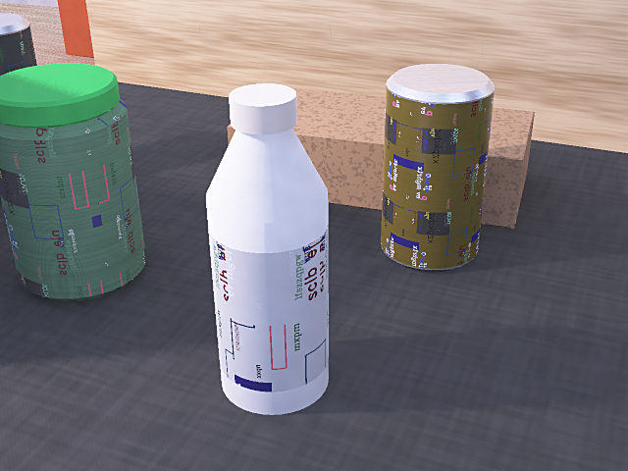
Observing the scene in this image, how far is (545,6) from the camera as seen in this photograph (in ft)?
2.412

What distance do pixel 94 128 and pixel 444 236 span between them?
0.222 meters

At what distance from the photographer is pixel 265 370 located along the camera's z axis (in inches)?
15.65

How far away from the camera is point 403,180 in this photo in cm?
50.2

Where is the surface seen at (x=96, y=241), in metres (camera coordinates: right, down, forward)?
(-0.130, 0.004, 0.484)

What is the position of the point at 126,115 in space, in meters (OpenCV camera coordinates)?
(-0.112, -0.072, 0.482)

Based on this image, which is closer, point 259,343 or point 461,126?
point 259,343

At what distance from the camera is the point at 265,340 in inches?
15.30

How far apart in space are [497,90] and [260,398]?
0.488m

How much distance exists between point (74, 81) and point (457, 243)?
255mm

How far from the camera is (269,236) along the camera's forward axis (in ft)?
1.184

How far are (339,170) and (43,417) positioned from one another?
284 millimetres

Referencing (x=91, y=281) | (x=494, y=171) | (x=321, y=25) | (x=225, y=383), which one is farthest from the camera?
(x=321, y=25)

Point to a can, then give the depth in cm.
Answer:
(435, 165), 48.8 cm

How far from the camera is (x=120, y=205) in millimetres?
487

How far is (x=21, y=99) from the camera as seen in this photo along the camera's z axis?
1.457 feet

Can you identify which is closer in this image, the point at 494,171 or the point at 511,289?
the point at 511,289

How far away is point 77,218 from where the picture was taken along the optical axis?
471 mm
